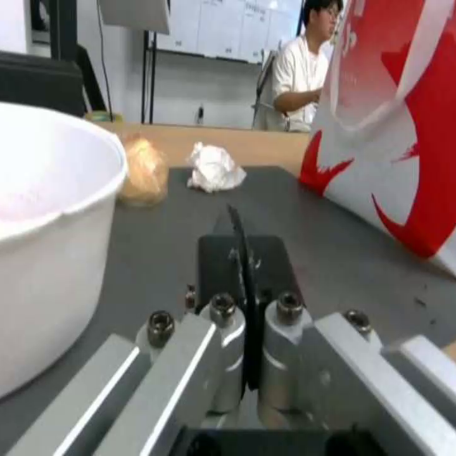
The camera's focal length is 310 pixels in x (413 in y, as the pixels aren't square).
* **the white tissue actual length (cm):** 8.7
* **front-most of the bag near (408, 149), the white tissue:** bag
